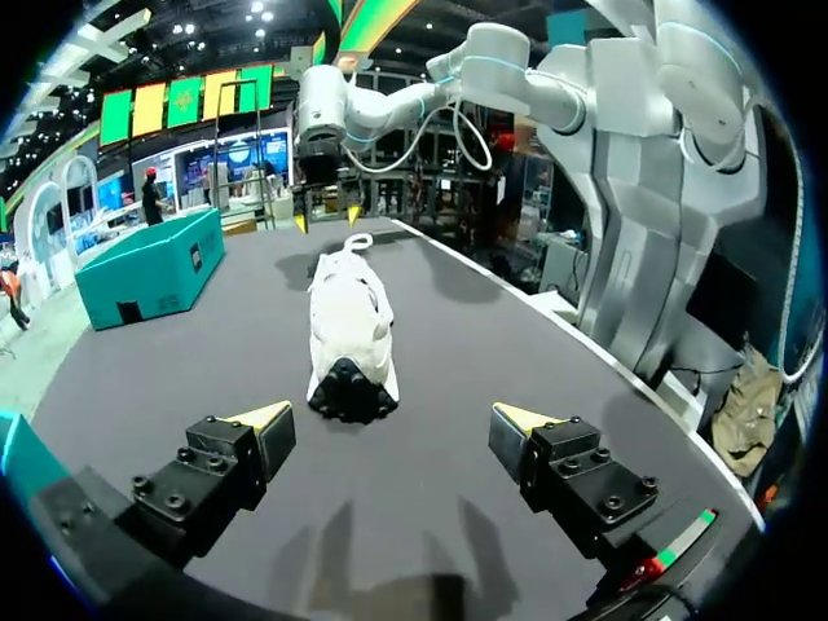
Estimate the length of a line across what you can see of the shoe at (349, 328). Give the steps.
Real span ≈ 6.8 cm
Edge pixels: (311, 328), (390, 328)
Span in the image = 390 - 311 = 79 px
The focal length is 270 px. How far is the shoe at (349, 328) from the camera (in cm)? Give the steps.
Depth = focal length · real span / span in the image = 270 · 6.8 / 79 = 23.2 cm
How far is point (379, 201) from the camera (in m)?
2.519
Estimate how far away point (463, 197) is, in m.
2.803
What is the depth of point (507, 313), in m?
0.442
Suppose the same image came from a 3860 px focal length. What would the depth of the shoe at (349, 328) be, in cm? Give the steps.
Depth = focal length · real span / span in the image = 3860 · 6.8 / 79 = 332.3 cm
